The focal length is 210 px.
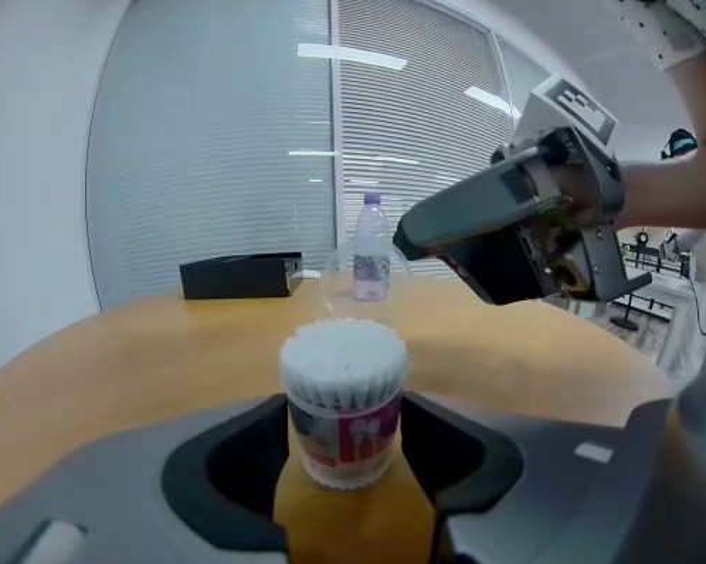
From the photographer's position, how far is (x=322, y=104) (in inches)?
27.72

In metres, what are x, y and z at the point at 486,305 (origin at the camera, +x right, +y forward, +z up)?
(0.253, 0.364, -0.042)

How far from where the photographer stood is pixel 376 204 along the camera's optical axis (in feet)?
1.277

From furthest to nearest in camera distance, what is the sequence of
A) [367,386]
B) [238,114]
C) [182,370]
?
[238,114] → [182,370] → [367,386]

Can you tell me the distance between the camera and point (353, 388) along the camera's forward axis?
6.7 cm

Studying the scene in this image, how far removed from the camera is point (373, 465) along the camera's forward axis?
0.262 ft

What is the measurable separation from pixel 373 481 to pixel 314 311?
0.290 meters

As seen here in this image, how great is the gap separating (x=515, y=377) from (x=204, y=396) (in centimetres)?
27.7

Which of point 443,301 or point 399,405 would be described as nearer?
point 399,405

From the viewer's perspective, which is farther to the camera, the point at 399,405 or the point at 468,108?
the point at 468,108

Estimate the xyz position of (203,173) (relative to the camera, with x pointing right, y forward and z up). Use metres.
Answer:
(-0.544, 0.638, 0.405)

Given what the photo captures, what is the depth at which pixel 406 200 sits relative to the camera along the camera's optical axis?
0.888 metres

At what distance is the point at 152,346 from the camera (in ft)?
0.690

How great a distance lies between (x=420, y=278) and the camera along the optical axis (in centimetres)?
63.5

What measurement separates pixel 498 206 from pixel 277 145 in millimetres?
841

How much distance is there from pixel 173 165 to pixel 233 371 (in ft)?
2.840

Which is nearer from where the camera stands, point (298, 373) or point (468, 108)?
point (298, 373)

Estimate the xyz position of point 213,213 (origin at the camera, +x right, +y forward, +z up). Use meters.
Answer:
(-0.511, 0.681, 0.259)

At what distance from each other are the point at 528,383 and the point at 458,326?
136mm

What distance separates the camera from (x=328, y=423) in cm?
6.8

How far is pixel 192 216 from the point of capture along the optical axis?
65.8 centimetres

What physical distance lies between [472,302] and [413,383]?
0.944ft

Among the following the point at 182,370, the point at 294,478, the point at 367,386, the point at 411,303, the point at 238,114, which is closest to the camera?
the point at 367,386
